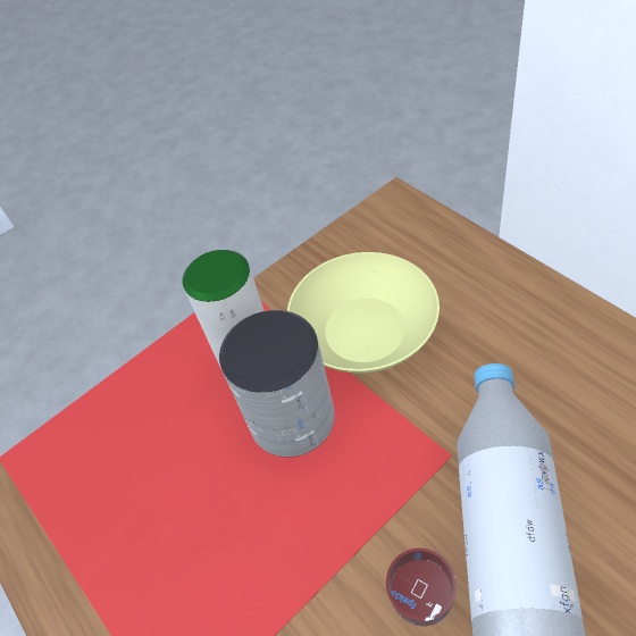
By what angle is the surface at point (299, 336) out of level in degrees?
0

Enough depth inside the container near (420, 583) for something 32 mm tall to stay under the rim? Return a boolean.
false

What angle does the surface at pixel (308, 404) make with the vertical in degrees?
0

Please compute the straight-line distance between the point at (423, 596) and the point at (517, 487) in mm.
105

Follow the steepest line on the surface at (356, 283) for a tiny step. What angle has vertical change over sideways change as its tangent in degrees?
41

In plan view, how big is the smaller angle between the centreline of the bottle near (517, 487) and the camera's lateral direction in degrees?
87

